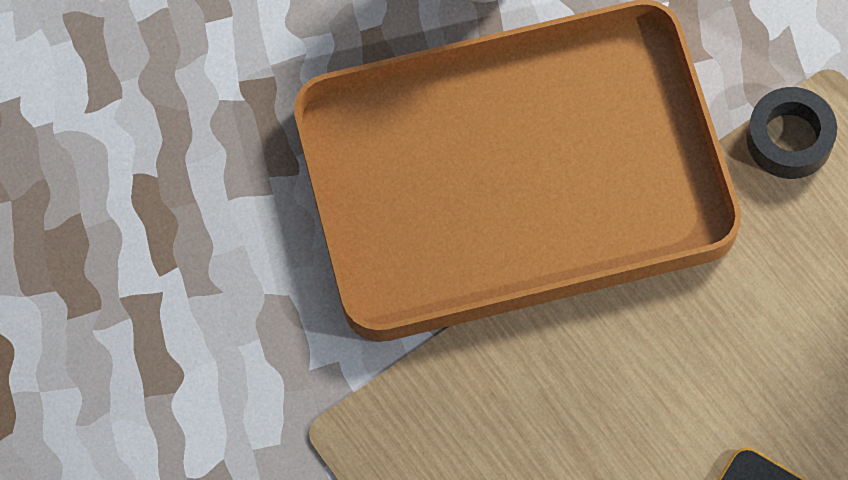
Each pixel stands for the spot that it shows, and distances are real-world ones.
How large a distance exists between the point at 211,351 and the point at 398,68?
0.205 meters

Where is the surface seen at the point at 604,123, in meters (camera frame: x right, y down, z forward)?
(0.108, -0.070, 1.400)

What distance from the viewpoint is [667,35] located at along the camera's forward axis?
4.658ft

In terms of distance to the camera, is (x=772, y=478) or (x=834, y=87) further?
(x=834, y=87)

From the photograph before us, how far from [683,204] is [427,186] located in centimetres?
15.1

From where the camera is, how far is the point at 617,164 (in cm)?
139.0

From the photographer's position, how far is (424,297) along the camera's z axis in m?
1.363

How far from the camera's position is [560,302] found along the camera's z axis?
4.472 feet

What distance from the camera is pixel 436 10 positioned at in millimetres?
1435

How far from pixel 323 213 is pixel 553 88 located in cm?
16.2

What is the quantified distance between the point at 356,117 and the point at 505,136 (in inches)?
3.55

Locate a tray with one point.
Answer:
(515, 169)

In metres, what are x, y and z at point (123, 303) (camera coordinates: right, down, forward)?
(-0.176, 0.037, 1.371)

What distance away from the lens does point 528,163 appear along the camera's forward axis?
1.392 m

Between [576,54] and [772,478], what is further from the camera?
[576,54]

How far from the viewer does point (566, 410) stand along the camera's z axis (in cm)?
134.0

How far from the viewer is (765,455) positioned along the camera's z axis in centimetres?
132.1
